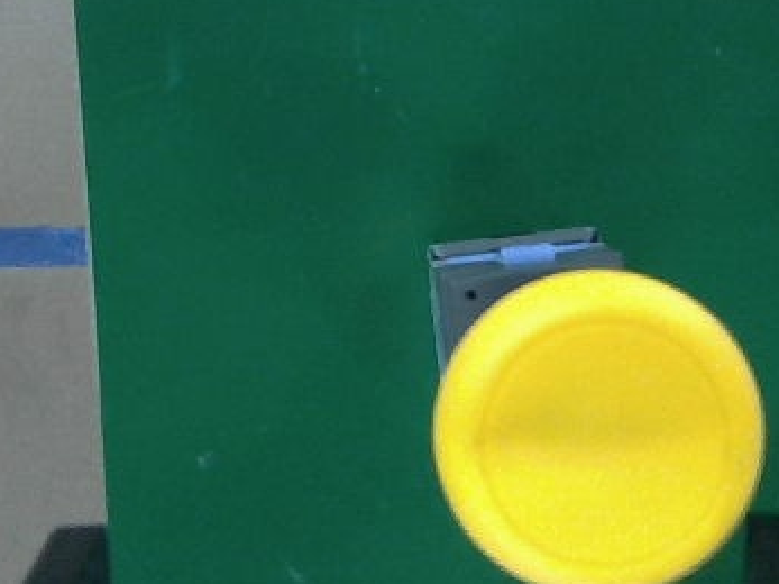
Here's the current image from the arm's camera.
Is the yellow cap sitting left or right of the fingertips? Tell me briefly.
Right.
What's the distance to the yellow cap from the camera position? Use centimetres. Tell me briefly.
Depth: 13.1 centimetres.
